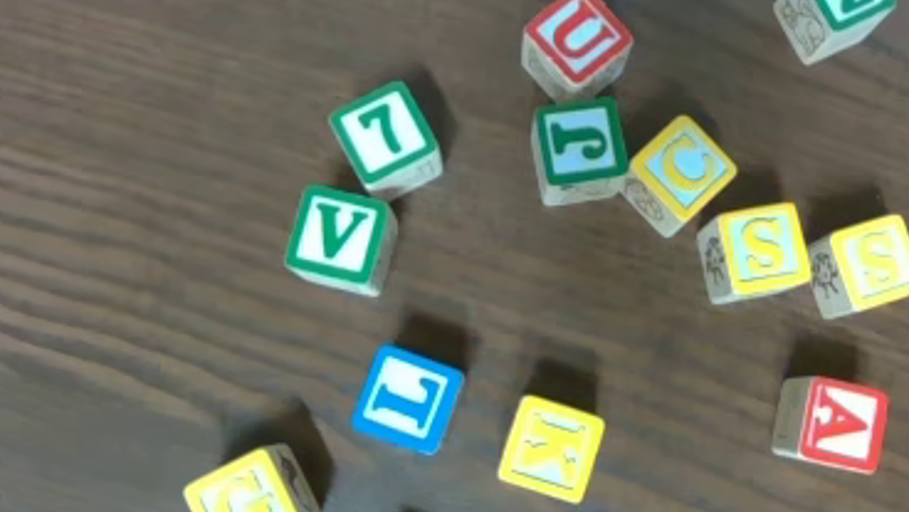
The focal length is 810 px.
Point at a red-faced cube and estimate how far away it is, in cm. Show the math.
Pixel: (574, 35)
Edge pixels: (536, 82), (612, 15)
Size in the image = sqrt((612 - 536)^2 + (82 - 15)^2) = 101 px
Actual size ≈ 3.8 cm
Distance from the camera = focal length * actual size / size in the image = 810 * 3.8 / 101 = 30.5 cm
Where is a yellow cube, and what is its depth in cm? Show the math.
Pixel: (552, 441)
Edge pixels: (538, 490), (565, 407)
Size in the image = sqrt((565 - 538)^2 + (490 - 407)^2) = 87 px
Actual size ≈ 2.9 cm
Distance from the camera = focal length * actual size / size in the image = 810 * 2.9 / 87 = 27.0 cm
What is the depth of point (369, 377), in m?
0.272
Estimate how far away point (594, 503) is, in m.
0.303
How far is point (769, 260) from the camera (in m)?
0.289
